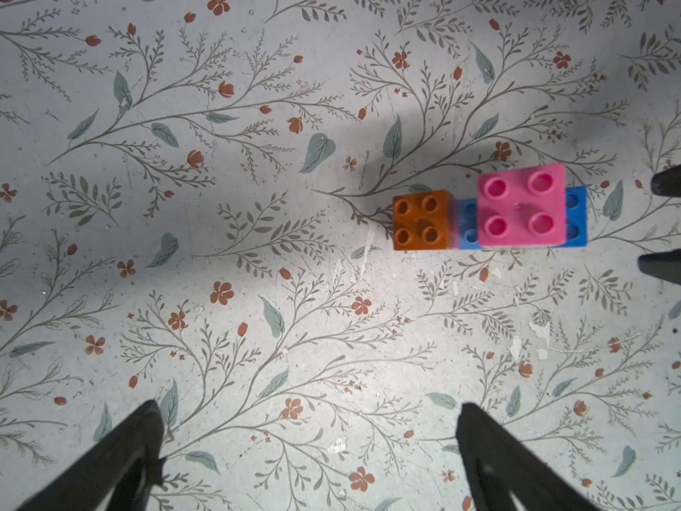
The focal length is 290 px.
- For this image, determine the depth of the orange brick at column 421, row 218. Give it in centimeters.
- 17.7 centimeters
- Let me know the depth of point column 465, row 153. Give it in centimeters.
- 23.8 centimeters
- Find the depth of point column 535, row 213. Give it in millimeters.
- 153 millimeters
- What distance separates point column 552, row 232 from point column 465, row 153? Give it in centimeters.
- 10.9 centimeters
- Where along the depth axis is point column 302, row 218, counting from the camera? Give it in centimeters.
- 21.5 centimeters
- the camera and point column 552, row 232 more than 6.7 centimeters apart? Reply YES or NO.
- YES
